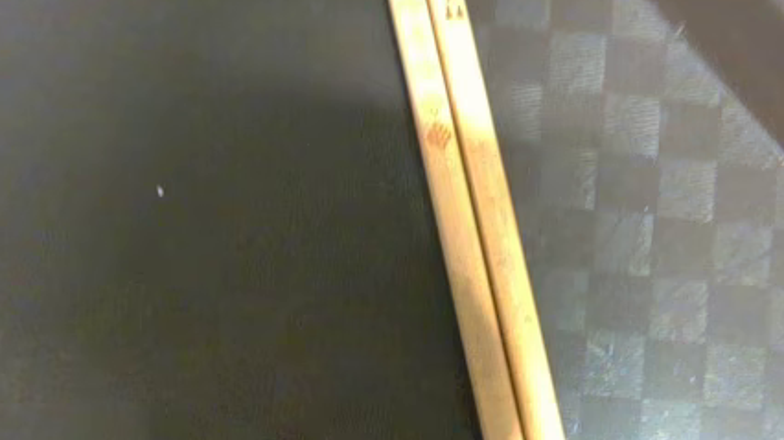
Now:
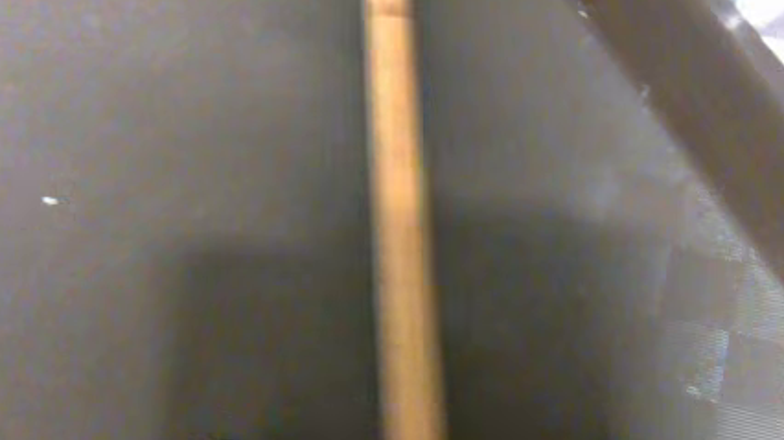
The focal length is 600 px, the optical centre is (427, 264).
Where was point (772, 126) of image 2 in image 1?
out of view
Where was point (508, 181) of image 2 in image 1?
[572, 122]
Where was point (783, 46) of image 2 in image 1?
out of view
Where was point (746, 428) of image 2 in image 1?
out of view
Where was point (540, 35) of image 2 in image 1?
out of view
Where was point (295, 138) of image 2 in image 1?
[372, 105]
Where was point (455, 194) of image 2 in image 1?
[527, 139]
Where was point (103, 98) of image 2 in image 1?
[177, 87]
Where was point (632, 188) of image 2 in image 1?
[678, 115]
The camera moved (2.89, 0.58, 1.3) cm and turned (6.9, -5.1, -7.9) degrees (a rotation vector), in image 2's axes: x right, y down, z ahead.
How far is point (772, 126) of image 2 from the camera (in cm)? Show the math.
Same point in image 1: out of view, so can't triangulate
Estimated depth ≈ 9.9 cm
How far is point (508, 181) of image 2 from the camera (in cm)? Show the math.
Same point in image 1: (572, 122)
Lens distortion: small
Corrected for the turn = (572, 122) rotated by (-6.9, 5.1, 7.9) degrees = (640, 219)
Disparity in x = 640 - 508 = 132 px
Pixels from centre = 640 - 427 = 213 px
Depth = (focal length * move right - pixels from centre * move ahead) / disparity = (600 * 2.89 - 213 * 1.3) / 132 = (1734 - 276.9) / 132 = 1457.1 / 132 = 11.0 cm
